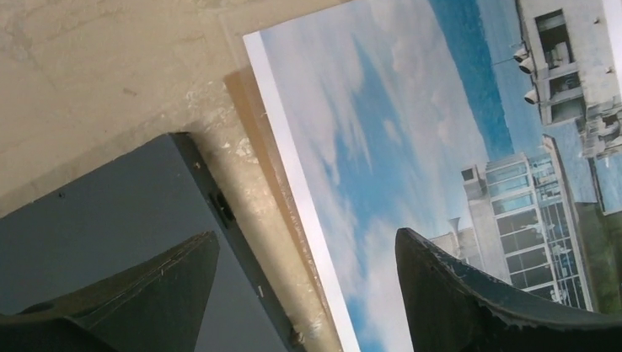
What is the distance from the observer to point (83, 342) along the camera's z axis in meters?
0.07

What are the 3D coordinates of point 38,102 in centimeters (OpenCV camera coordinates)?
(-23.8, -6.4, 32.2)

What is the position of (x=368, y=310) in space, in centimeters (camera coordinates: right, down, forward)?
(5.2, 12.1, 32.5)

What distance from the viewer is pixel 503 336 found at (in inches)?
2.35

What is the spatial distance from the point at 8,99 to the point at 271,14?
9.52 inches

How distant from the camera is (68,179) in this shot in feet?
1.08

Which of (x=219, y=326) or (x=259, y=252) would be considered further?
(x=259, y=252)

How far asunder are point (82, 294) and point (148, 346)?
2.0 centimetres

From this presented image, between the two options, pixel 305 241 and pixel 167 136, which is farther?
pixel 305 241

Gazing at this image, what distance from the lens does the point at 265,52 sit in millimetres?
302

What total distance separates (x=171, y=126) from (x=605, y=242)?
39.2cm

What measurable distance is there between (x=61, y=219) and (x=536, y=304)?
324 mm

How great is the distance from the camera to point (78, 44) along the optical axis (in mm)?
314

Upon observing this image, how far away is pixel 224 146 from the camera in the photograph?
31.6cm

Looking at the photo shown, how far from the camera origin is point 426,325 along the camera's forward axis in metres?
0.10

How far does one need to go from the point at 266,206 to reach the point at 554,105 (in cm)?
25.8

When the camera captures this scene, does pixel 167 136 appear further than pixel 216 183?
No

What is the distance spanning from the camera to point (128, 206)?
283 mm

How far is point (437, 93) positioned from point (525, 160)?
9.5 centimetres

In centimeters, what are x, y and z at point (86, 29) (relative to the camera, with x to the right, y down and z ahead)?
(-19.0, -12.5, 31.2)

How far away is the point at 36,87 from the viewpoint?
320 mm
